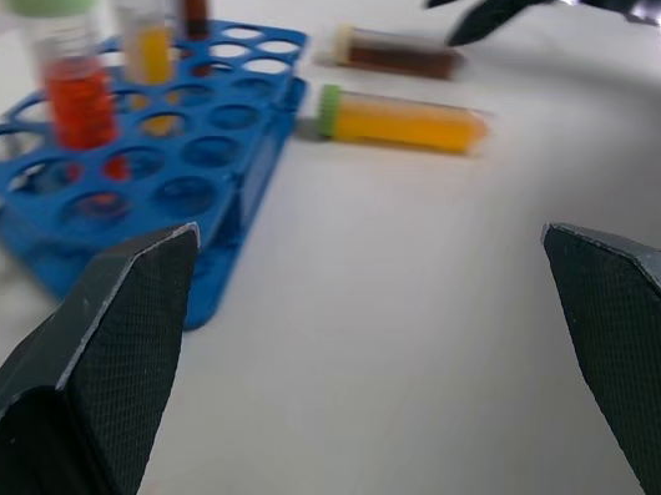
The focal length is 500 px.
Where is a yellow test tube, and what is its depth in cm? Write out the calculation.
Location: (351, 115)
Edge pixels: (319, 109), (481, 139)
Size in the image = sqrt((481 - 319)^2 + (139 - 109)^2) = 165 px
Real size: about 10.8 cm
Depth = focal length * real size / size in the image = 500 * 10.8 / 165 = 32.7 cm
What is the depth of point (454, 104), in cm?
38.4
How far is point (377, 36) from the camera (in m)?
0.416
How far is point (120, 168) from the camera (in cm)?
23.5
